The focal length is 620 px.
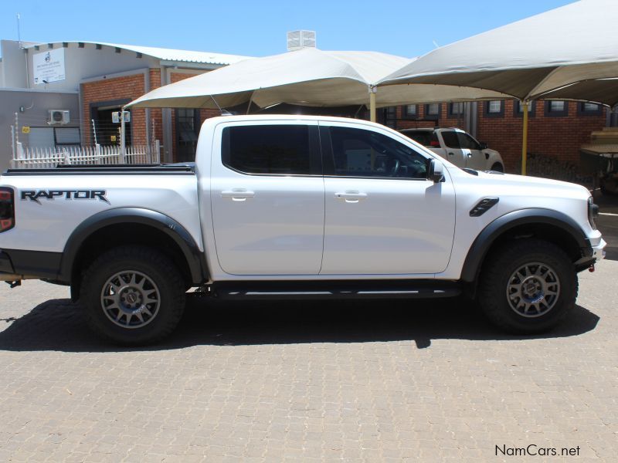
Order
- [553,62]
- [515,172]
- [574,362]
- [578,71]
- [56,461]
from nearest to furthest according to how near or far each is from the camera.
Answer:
[56,461] < [574,362] < [553,62] < [578,71] < [515,172]

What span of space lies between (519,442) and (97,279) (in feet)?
11.4

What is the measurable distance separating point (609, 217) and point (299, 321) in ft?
26.1

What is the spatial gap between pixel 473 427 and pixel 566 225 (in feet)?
7.73

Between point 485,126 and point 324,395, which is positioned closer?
point 324,395

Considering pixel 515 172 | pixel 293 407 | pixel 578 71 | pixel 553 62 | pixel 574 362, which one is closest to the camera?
pixel 293 407

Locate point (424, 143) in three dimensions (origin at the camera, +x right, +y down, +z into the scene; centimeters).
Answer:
(319, -242, 1719)

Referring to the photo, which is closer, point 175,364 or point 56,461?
point 56,461

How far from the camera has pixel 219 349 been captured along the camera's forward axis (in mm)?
5332

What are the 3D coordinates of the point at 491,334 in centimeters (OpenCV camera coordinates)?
(166, 94, 565)

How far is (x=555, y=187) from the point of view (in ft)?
18.3

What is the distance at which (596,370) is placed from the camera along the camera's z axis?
15.6 ft

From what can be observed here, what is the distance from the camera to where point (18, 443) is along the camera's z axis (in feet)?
12.1

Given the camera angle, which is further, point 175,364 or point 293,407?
point 175,364

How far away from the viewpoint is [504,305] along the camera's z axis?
17.9 ft

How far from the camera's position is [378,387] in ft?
14.6

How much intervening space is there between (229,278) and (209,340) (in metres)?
0.64

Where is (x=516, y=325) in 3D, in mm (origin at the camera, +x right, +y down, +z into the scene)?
(1829, 828, 5488)

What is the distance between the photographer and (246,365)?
493 cm

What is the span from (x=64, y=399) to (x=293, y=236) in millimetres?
2153

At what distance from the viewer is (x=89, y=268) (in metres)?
5.20

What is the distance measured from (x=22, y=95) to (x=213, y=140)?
18.8 metres

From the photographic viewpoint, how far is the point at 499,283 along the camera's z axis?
543cm
